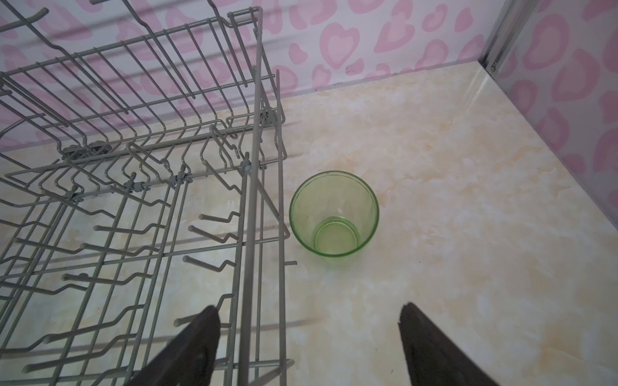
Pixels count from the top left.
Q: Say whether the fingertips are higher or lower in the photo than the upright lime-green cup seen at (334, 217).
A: lower
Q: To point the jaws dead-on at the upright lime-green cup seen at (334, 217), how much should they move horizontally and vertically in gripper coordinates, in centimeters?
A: right 3.9 centimeters, down 6.8 centimeters
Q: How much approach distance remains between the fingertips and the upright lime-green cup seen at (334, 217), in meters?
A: 0.182 meters
